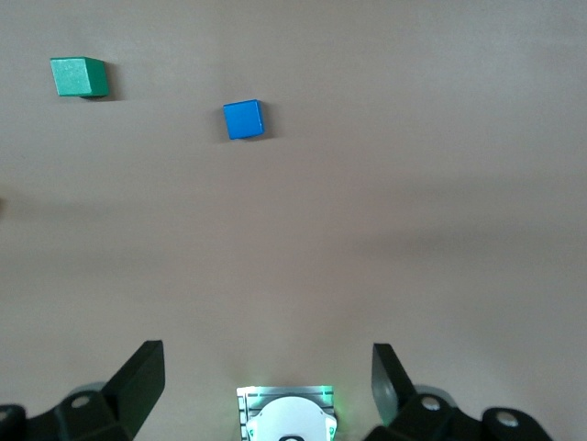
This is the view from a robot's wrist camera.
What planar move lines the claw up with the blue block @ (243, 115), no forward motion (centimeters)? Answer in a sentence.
Lining the jaws up with the blue block @ (243, 115) requires a translation of 6.2 cm to the left and 17.3 cm up.
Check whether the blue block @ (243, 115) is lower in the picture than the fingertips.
No.
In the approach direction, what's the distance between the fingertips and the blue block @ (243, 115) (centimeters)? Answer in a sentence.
The approach depth from the fingertips to the blue block @ (243, 115) is about 37.6 cm.
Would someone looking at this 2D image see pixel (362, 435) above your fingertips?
No.
